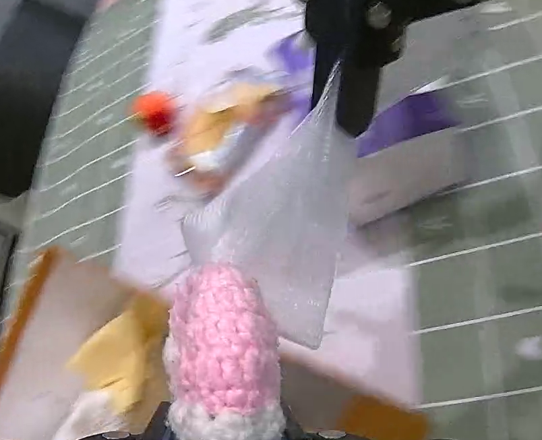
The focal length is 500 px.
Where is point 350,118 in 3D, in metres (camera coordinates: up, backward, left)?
(0.029, -0.141, -0.023)

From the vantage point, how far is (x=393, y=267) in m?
0.30

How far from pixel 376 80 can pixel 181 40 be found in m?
0.50

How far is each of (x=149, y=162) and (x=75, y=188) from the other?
0.13m

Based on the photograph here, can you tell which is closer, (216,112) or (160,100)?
(216,112)

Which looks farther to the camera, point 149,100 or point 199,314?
point 149,100

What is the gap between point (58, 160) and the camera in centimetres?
62.2

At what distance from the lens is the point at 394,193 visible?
290mm

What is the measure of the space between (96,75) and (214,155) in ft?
1.20

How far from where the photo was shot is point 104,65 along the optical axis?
67.3cm

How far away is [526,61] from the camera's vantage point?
12.09 inches

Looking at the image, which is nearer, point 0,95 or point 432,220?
point 432,220

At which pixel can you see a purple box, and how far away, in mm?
(409, 122), 253 mm

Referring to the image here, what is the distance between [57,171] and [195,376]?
0.57 meters

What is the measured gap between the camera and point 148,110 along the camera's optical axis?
49.2 cm

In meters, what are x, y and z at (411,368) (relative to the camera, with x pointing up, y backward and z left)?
(-0.080, -0.265, -0.079)

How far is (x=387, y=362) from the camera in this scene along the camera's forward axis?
27.3 cm

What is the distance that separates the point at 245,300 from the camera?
12.2 centimetres
